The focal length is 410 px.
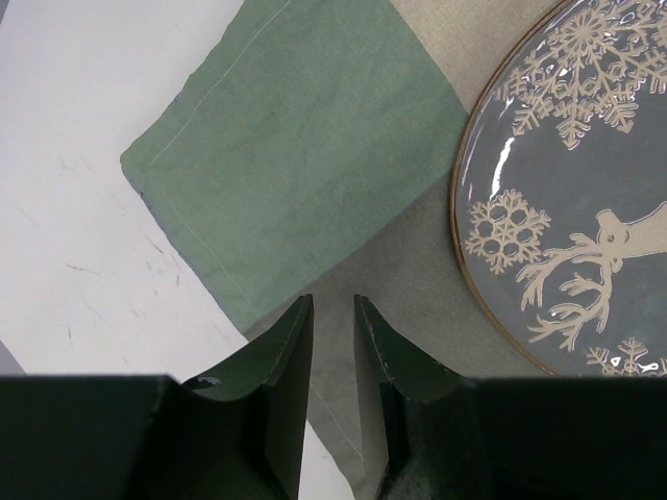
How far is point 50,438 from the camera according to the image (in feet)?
0.100

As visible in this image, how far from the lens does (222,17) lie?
0.258m

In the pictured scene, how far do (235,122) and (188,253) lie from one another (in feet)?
0.349

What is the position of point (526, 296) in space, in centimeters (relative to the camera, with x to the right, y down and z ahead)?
(10.3, 2.2, 22.0)

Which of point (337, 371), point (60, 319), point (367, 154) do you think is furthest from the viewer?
point (60, 319)

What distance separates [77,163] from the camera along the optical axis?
13.25 inches

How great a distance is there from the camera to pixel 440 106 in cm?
22.0

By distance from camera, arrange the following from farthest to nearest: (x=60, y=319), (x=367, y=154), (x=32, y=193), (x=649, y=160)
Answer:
(x=60, y=319), (x=32, y=193), (x=367, y=154), (x=649, y=160)

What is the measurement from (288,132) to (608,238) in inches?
7.38

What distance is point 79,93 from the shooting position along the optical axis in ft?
1.042

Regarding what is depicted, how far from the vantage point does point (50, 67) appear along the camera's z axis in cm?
32.2

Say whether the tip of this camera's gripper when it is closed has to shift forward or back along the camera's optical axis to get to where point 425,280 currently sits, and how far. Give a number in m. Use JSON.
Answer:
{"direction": "forward", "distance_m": 0.092}

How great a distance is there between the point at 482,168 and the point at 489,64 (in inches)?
2.05

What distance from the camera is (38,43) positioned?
321mm

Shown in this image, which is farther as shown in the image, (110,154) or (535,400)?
(110,154)

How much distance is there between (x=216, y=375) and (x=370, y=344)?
3.6 cm

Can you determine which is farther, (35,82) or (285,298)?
(35,82)

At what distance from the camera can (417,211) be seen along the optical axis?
232 mm

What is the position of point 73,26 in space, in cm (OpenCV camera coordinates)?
(-19.7, -17.3, 30.4)

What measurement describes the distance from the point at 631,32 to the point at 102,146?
0.346 metres

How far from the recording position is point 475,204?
0.216 metres

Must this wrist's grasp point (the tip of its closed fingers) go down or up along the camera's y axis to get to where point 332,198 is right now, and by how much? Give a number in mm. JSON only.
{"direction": "up", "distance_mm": 53}

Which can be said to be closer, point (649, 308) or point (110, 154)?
point (649, 308)

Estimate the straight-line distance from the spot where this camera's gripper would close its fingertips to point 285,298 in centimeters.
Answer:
14.2

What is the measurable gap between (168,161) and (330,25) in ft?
0.482

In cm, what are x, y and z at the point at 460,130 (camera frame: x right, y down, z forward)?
(6.6, -6.6, 21.5)

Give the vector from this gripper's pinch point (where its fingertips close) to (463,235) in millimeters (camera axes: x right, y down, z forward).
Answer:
(70, -28, 71)
